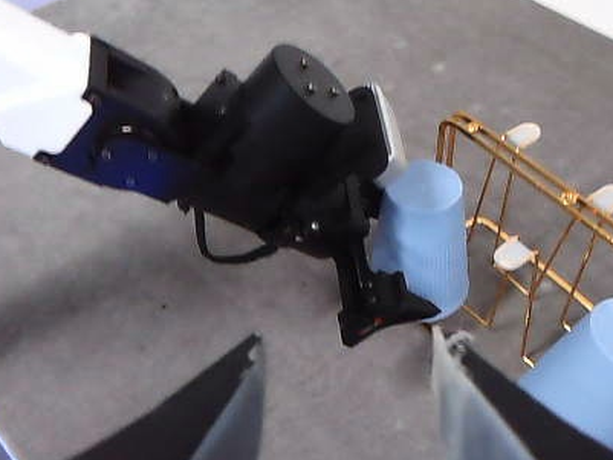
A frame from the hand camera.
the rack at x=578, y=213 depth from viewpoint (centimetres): 43.6
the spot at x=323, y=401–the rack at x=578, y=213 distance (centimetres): 24.4
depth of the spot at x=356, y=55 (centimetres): 81.6
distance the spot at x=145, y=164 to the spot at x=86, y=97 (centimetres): 5.1
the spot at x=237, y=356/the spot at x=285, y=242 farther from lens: spot at x=285, y=242
